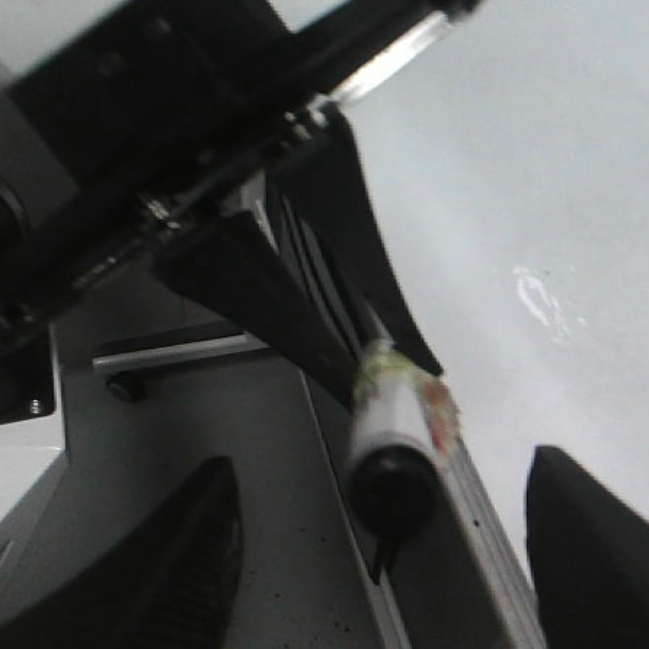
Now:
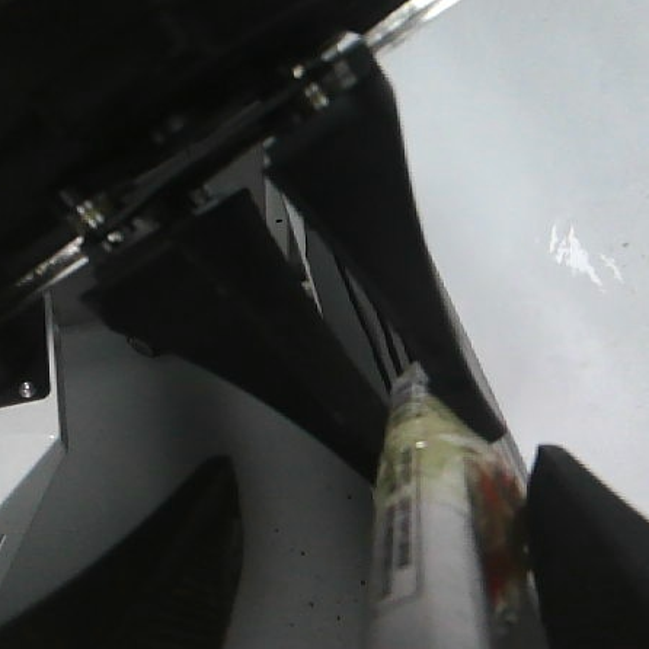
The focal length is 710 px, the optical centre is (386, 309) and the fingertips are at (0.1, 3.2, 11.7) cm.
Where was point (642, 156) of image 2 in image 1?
[558, 202]
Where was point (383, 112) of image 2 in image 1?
[347, 144]
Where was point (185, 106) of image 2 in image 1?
[213, 144]
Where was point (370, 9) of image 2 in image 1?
[330, 79]
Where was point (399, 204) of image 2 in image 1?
[360, 206]
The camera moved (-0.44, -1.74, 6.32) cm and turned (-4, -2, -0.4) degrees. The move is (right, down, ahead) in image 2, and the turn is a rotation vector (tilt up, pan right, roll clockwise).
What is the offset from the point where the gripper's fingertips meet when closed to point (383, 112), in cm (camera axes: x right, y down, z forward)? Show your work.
In image 1: (347, 144)
Lens distortion: too large to triangulate
Depth by eye: about 12.1 cm
Right of the camera = (x - centre x) * depth / focal length = (383 - 386) * 12.1 / 710 = -0.1 cm
Down from the camera = (y - centre y) * depth / focal length = (112 - 309) * 12.1 / 710 = -3.4 cm
From the fingertips = (right, down, depth) - fingertips = (-0.1, -3.4, 12.1) - (0.1, 3.2, 11.7) = (-0.2, -6.6, 0.4) cm
Between the fingers? no
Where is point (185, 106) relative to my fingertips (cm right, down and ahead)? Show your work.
In image 1: (213, 144)
Lens distortion: small
With the camera's turn undone = (213, 144) rotated by (4, 2, 0.4) degrees = (237, 91)
Parallax in x = 237 - 185 = 52 px
Pixels from centre = 237 - 386 = -149 px
Depth = (focal length * move right - pixels from centre * move ahead) / parallax = (710 * (-0.44) - (-149) * 6.32) / 52 = (-312.4 - (-941.68)) / 52 = 629.28 / 52 = 12.1 cm
Right of the camera = (x - centre x) * depth / focal length = (185 - 386) * 12.1 / 710 = -3.4 cm
Down from the camera = (y - centre y) * depth / focal length = (106 - 309) * 12.1 / 710 = -3.5 cm
From the fingertips = (right, down, depth) - fingertips = (-3.4, -3.5, 12.1) - (0.1, 3.2, 11.7) = (-3.5, -6.7, 0.4) cm
Between the fingers? no
